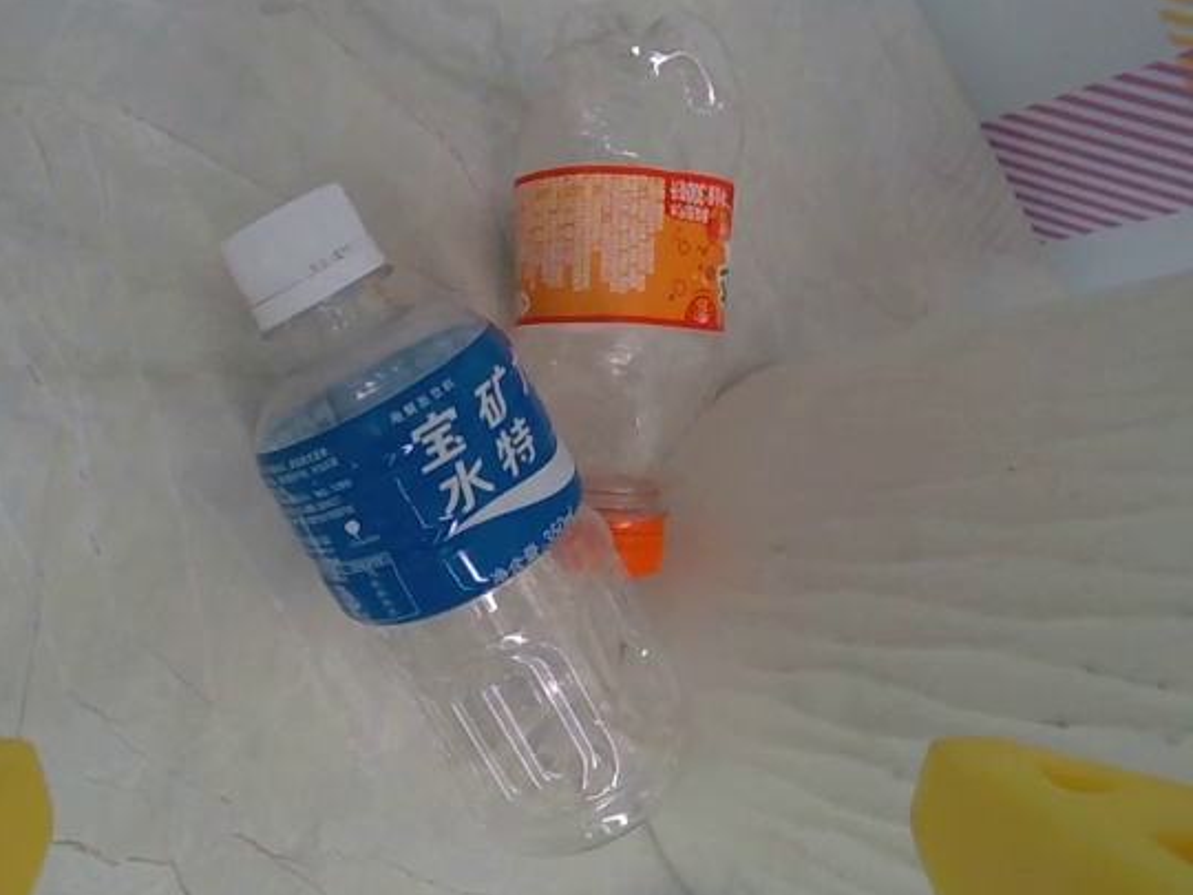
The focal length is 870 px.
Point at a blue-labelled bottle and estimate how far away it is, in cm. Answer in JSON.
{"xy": [420, 474], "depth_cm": 17.2}
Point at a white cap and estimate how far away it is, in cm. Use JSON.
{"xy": [297, 255], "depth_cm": 17.7}
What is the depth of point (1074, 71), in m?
0.417
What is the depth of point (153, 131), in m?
0.203
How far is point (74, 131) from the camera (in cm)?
19.3
